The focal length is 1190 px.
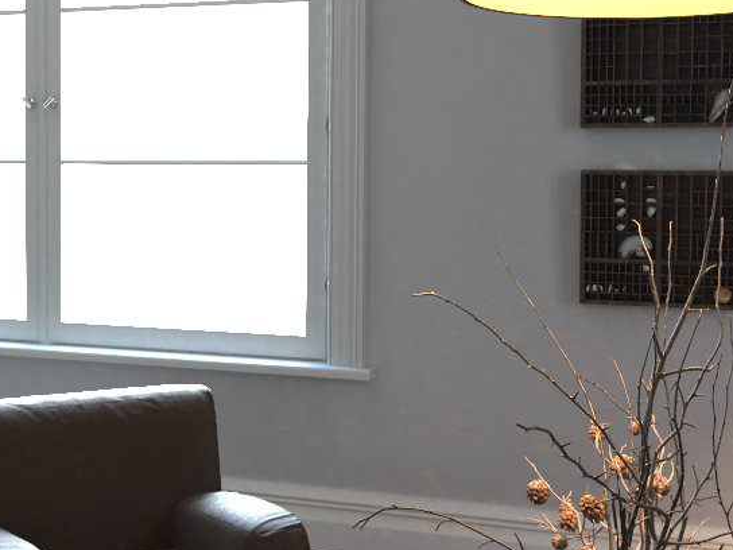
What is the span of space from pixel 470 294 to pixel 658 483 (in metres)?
2.18

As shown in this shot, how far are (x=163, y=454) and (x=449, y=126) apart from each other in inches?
54.8

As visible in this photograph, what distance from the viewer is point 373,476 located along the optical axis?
4.05 m

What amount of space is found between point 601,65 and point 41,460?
203 cm

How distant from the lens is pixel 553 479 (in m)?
3.87

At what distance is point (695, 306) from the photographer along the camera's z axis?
3641 mm

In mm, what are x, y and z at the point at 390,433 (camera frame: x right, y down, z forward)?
(77, 527, 4024)

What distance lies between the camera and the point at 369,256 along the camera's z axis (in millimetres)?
3994

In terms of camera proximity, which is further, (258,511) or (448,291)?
(448,291)

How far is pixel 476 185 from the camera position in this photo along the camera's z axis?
3.87 m

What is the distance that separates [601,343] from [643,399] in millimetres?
213

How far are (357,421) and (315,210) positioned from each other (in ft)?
2.38

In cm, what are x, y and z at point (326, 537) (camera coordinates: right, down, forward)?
(-14, 88, 408)

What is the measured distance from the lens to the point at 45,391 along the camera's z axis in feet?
14.5

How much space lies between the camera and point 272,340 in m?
4.17

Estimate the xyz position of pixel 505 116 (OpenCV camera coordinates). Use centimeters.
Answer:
(44, -51, 382)

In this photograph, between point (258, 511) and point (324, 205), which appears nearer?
point (258, 511)

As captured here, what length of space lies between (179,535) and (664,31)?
2.06 metres

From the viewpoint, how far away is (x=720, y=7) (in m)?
1.76

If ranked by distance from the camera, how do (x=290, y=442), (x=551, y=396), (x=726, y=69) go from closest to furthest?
(x=726, y=69), (x=551, y=396), (x=290, y=442)

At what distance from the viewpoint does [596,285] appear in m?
3.77

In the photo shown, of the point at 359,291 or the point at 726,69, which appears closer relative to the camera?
the point at 726,69

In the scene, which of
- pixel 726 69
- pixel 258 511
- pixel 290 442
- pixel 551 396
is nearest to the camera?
pixel 258 511
